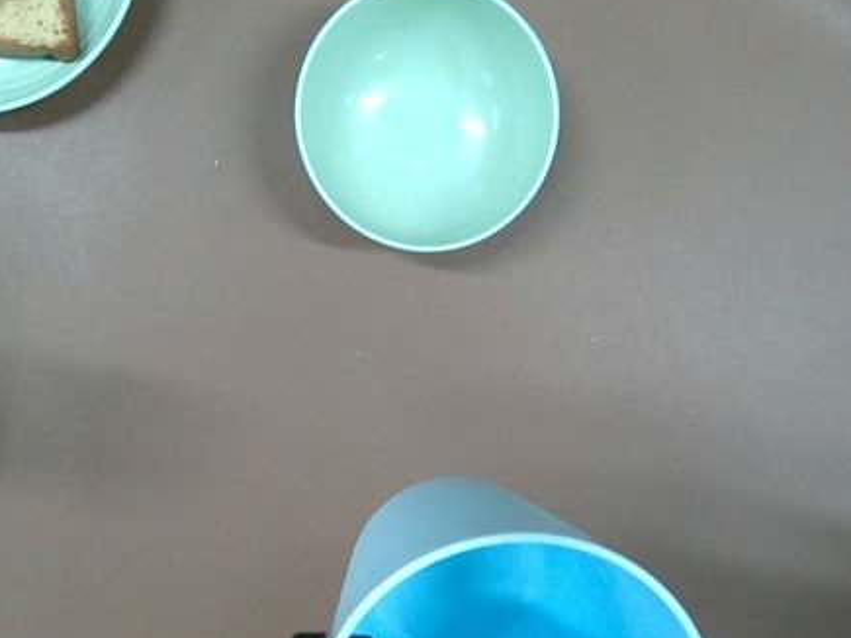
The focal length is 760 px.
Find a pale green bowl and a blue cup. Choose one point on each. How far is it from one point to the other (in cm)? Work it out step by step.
Pale green bowl: at (425, 108), depth ≈ 42.7 cm
Blue cup: at (517, 631), depth ≈ 22.2 cm
Offset across the image ≈ 23.8 cm
Depth offset = 42.7 - 22.2 = 20.5 cm
Total distance = √(offset across the image² + depth offset²) = √(23.8² + 20.5²) = 31.4 cm
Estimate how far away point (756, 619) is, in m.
0.506
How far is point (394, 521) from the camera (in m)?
0.183
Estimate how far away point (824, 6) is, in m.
0.441
